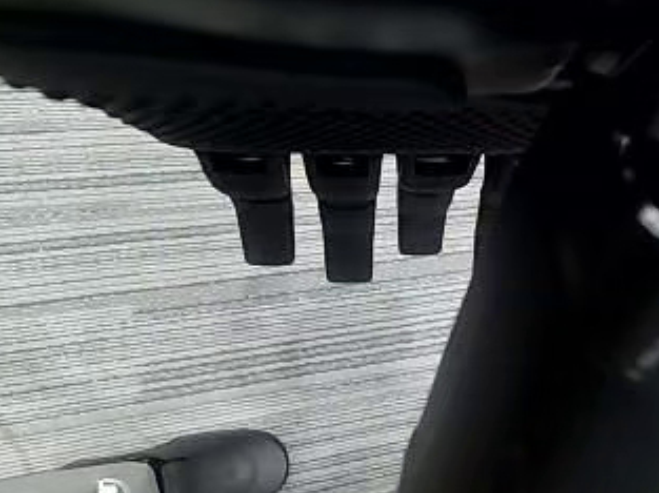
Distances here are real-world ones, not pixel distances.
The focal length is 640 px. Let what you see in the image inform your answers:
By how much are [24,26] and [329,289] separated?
537mm

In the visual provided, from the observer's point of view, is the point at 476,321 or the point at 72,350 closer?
the point at 476,321

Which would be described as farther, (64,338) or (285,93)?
(64,338)

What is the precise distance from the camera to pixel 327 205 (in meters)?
0.17

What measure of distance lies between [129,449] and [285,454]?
130 millimetres

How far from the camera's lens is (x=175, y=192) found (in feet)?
1.97

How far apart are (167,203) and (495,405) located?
553 mm

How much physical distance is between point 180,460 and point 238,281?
158mm

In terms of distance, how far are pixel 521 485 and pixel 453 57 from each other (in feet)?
0.15

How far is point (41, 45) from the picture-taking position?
67mm

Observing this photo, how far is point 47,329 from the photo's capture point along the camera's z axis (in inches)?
22.39

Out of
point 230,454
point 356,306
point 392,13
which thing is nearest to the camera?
point 392,13

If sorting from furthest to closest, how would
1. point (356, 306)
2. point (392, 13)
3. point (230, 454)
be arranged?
point (356, 306)
point (230, 454)
point (392, 13)

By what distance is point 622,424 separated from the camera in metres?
0.06

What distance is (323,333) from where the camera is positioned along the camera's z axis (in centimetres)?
59.0

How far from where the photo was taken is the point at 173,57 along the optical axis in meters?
0.07

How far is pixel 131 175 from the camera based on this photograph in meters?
0.60

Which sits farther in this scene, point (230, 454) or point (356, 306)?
point (356, 306)

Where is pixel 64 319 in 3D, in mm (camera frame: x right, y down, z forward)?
(-223, 63, 571)

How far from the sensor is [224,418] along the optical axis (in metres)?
0.57

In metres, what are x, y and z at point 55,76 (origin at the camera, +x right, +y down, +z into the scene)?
(-0.029, -0.018, 0.073)

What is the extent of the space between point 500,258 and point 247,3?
0.04m

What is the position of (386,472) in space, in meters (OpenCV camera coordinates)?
(0.051, 0.206, 0.573)
